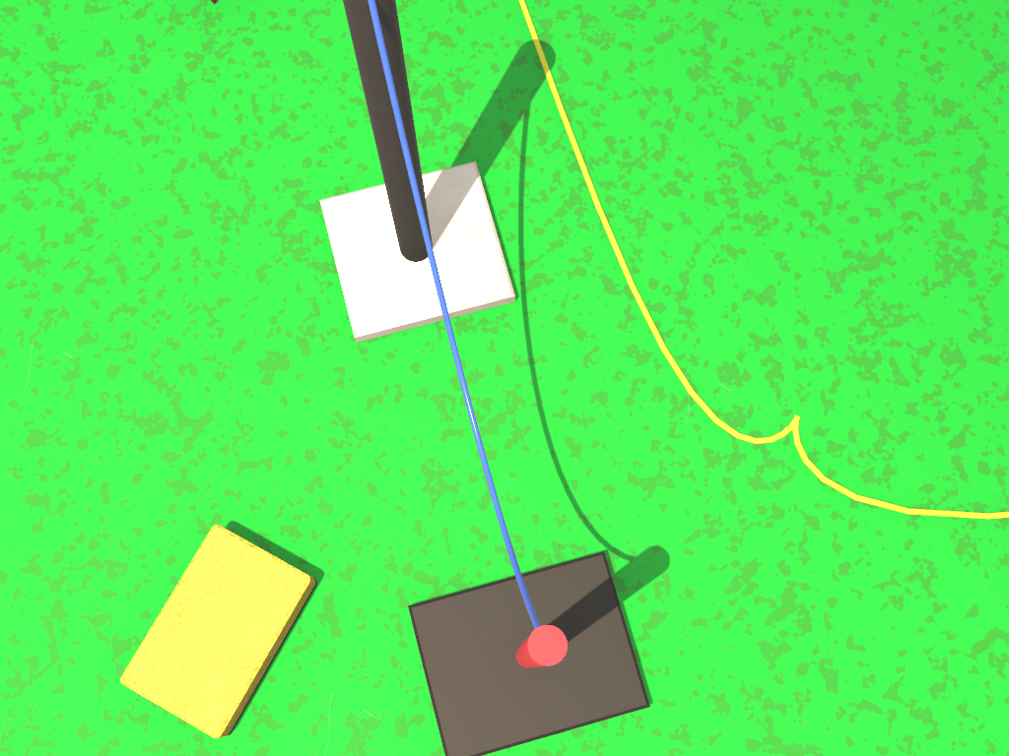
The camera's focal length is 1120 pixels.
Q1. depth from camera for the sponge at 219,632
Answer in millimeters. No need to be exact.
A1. 673 millimetres.

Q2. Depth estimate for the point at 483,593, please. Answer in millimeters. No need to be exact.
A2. 695 millimetres.

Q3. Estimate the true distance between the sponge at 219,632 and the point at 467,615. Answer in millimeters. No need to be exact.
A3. 150 millimetres.

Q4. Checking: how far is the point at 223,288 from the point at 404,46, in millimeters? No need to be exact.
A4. 220 millimetres.

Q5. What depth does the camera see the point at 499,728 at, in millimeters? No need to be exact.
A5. 675 millimetres.

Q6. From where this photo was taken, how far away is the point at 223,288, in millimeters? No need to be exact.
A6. 760 millimetres.

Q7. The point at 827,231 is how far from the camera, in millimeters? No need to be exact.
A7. 774 millimetres.

